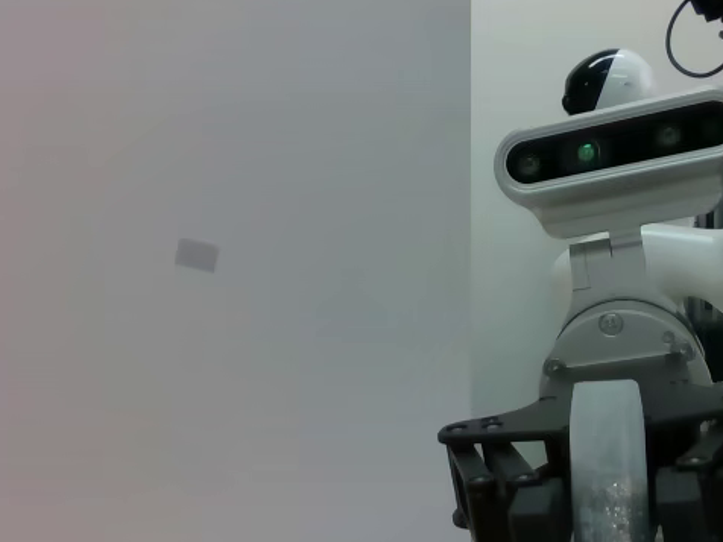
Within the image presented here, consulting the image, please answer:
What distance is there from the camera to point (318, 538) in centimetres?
68.2

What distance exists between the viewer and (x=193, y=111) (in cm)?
67.6

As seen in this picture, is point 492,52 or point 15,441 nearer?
point 15,441

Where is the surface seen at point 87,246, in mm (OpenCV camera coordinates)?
(-200, -18, 686)

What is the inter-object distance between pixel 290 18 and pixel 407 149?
0.410 feet

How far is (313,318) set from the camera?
2.219 ft

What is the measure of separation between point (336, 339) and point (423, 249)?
9.1 centimetres

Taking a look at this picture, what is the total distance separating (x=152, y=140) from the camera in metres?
0.679

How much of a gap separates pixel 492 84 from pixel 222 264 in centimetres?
193.8

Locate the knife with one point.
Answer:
(609, 532)

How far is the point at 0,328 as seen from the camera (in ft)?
2.274

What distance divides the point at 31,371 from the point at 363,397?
246 millimetres

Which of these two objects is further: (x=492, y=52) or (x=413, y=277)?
(x=492, y=52)

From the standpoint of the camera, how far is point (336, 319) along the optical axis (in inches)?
26.59

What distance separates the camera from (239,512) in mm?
685

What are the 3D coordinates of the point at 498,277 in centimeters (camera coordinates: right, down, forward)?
(35.9, 1.6, 240.6)

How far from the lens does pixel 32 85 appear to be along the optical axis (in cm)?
68.4
